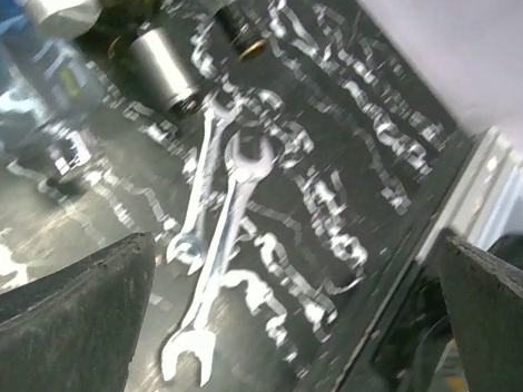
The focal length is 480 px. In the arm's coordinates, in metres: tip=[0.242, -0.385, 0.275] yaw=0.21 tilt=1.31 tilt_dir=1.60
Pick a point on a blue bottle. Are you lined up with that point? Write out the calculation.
Blue bottle: pixel (31, 89)
Going straight down, the gripper lands at: (110, 322)
Offset right in the image ≈ -0.083 m
Offset up in the image ≈ 0.144 m
Image right, in the arm's axes = (cos(yaw), sin(yaw)) = (cos(0.21), sin(0.21)) = (0.978, 0.208)
Image up, in the arm's axes = (-sin(yaw), cos(yaw)) = (-0.208, 0.978)
Move = offset right * image right + offset up * image up = -0.083 * (0.978, 0.208) + 0.144 * (-0.208, 0.978) = (-0.111, 0.124) m
New position = tip + move = (0.242, -0.385) + (-0.111, 0.124) = (0.131, -0.261) m
Length of the move = sqrt((-0.111)^2 + 0.124^2) = 0.166 m
Lined up (within 0.02 m)? 0.166 >= 0.02, so no
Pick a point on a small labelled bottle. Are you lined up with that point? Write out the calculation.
Small labelled bottle: pixel (126, 39)
Going straight down, the gripper lands at: (110, 322)
Offset right in the image ≈ -0.027 m, after correcting for the viewing angle (in raw pixels, the point is right of the landing spot)
Offset up in the image ≈ 0.213 m
Image right, in the arm's axes = (cos(yaw), sin(yaw)) = (cos(0.21), sin(0.21)) = (0.978, 0.208)
Image up, in the arm's axes = (-sin(yaw), cos(yaw)) = (-0.208, 0.978)
Move = offset right * image right + offset up * image up = -0.027 * (0.978, 0.208) + 0.213 * (-0.208, 0.978) = (-0.071, 0.203) m
New position = tip + move = (0.242, -0.385) + (-0.071, 0.203) = (0.171, -0.182) m
Length of the move = sqrt((-0.071)^2 + 0.203^2) = 0.215 m
Lined up (within 0.02 m)? 0.215 >= 0.02, so no
